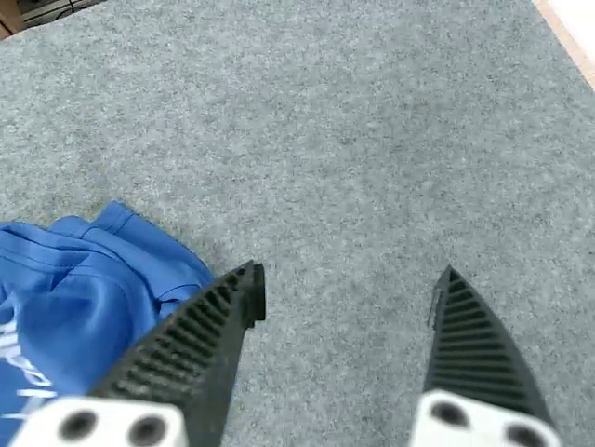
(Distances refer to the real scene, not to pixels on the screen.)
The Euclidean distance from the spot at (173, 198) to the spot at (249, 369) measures 5.4 in.
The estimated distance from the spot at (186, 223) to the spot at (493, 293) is 9.1 in.
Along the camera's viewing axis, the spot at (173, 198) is 12.7 in out.
